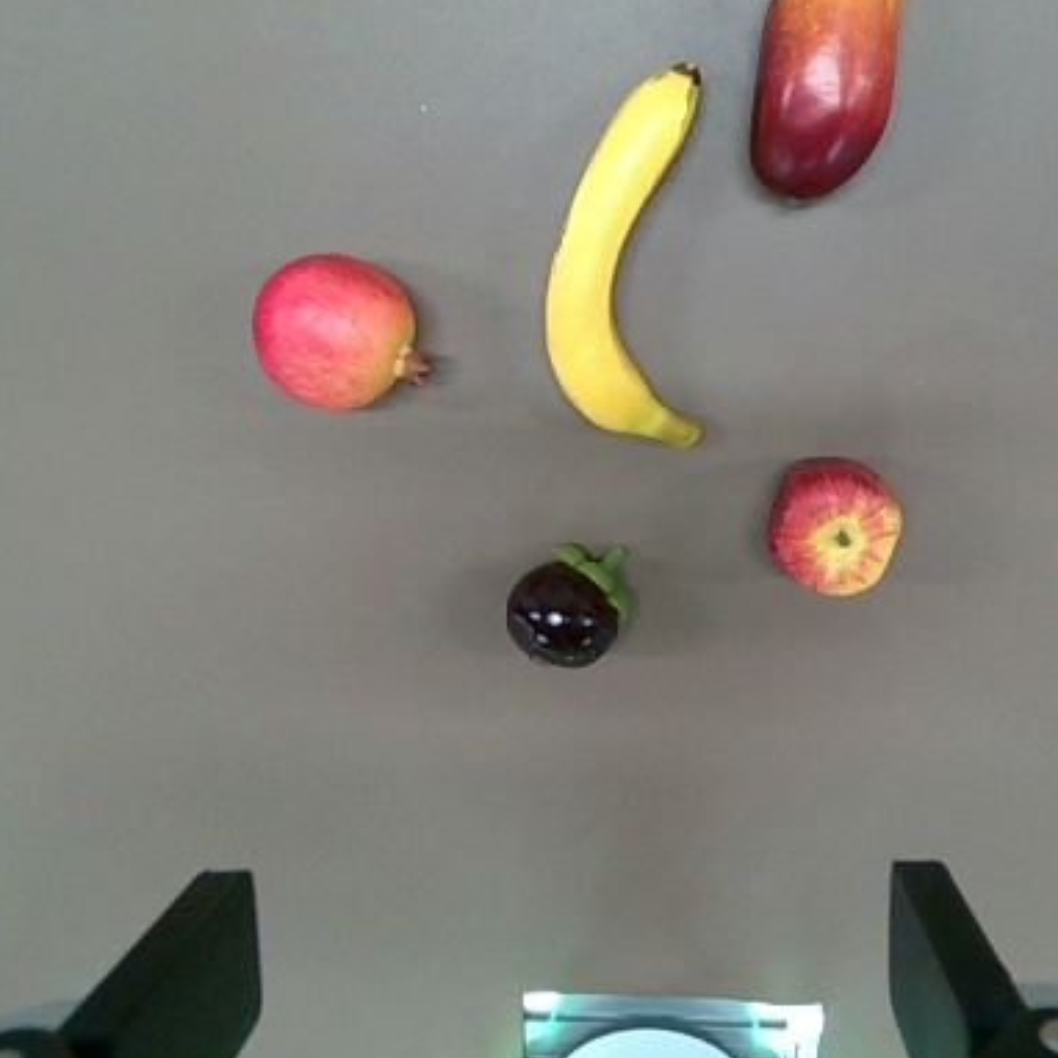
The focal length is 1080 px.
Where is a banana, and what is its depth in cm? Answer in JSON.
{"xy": [599, 378], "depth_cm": 54.5}
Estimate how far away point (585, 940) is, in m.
0.689
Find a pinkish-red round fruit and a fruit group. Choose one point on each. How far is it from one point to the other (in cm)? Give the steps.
Pinkish-red round fruit: at (336, 322), depth ≈ 51.1 cm
Fruit group: at (826, 59), depth ≈ 47.7 cm
Offset in the image plane ≈ 25.4 cm
Depth offset = 51.1 - 47.7 = 3.4 cm
Total distance = √(offset in the image plane² + depth offset²) = √(25.4² + 3.4²) = 25.6 cm
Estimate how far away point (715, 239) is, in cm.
55.4
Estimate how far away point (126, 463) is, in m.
0.602
